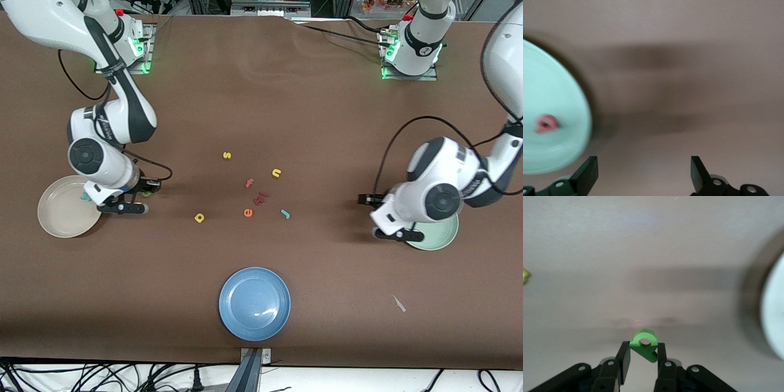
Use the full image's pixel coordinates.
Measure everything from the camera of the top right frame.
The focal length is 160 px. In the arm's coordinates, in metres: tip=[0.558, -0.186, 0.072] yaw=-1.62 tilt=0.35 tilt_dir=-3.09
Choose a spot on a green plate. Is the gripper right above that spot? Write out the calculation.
Green plate: at (552, 102)
Going straight down, the gripper lands at: (645, 119)
Offset right in the image ≈ -0.126 m
Offset up in the image ≈ 0.035 m
Image right, in the arm's axes = (cos(yaw), sin(yaw)) = (cos(-1.62), sin(-1.62)) = (-0.049, -0.999)
Image up, in the arm's axes = (-sin(yaw), cos(yaw)) = (0.999, -0.049)
Move = offset right · image right + offset up · image up = -0.126 · (-0.049, -0.999) + 0.035 · (0.999, -0.049) = (0.041, 0.124) m
Target = tip + move = (0.558, -0.186) + (0.041, 0.124) = (0.599, -0.062) m
Length of the move = √(0.041² + 0.124²) = 0.131 m
Lined up (within 0.02 m)? 0.131 ≥ 0.02, so no
